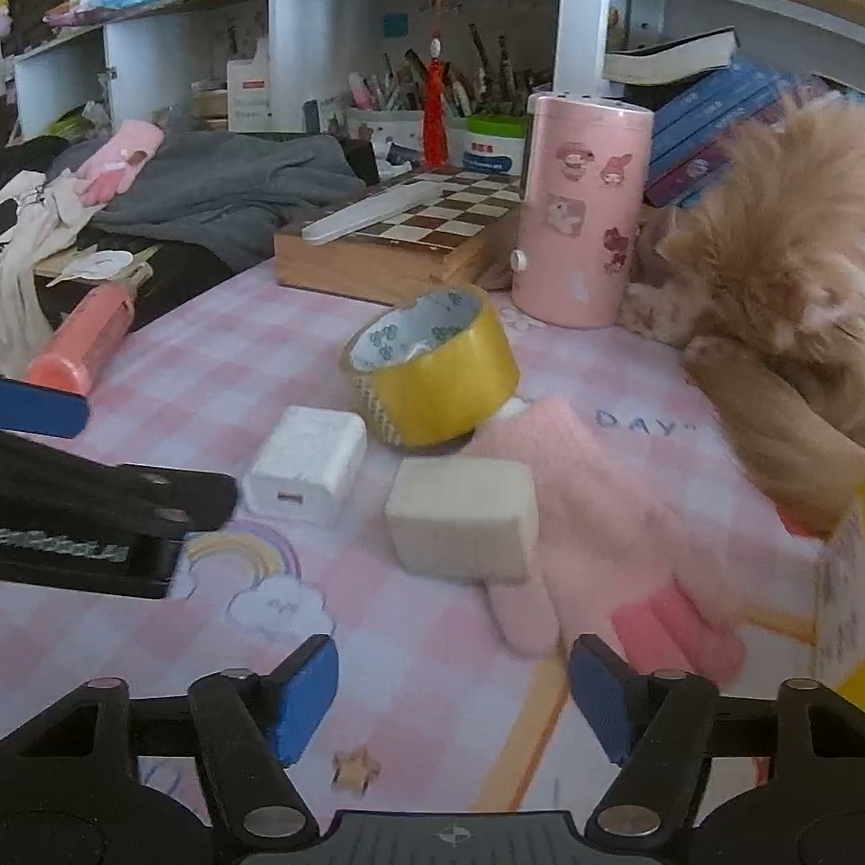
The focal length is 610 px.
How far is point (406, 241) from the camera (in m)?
0.397
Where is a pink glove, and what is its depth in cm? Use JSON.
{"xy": [600, 522], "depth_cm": 23.7}
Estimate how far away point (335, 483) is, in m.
0.252
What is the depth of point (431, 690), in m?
0.207
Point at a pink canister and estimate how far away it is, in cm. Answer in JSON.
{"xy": [588, 207], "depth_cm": 34.7}
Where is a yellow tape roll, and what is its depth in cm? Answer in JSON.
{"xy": [434, 369], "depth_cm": 25.6}
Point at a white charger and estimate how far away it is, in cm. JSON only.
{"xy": [307, 466], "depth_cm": 25.2}
